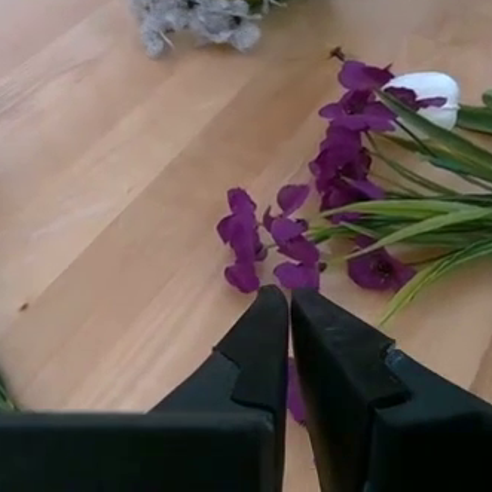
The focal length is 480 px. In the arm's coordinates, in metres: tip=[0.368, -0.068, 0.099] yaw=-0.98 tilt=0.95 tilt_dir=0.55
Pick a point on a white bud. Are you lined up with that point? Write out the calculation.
White bud: pixel (430, 89)
Spot straight below the gripper: (252, 421)
Gap right in the picture ≈ 0.099 m
Gap up in the picture ≈ 0.166 m
Picture right, in the arm's axes = (cos(yaw), sin(yaw)) = (cos(-0.98), sin(-0.98)) = (0.557, -0.830)
Picture up, in the arm's axes = (-sin(yaw), cos(yaw)) = (0.830, 0.557)
Move = gap right × picture right + gap up × picture up = 0.099 × (0.557, -0.830) + 0.166 × (0.830, 0.557) = (0.193, 0.010) m
Goal = tip + move = (0.368, -0.068) + (0.193, 0.010) = (0.561, -0.058) m
Distance to move = √(0.193² + 0.010²) = 0.193 m
Lined up (within 0.02 m)? 0.193 ≥ 0.02, so no
